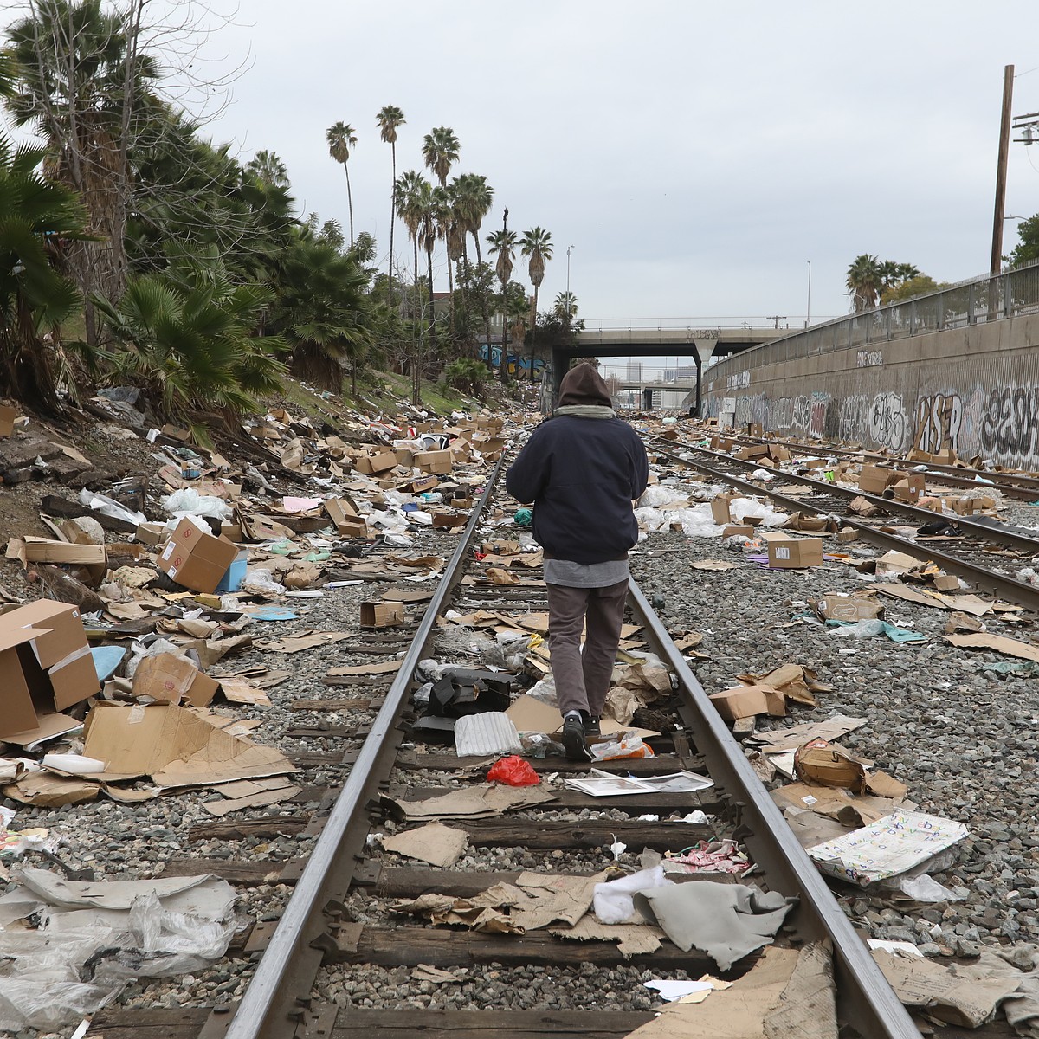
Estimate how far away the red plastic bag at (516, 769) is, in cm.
450.0
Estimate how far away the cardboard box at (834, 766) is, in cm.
441.8
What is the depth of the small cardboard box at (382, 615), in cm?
762.9
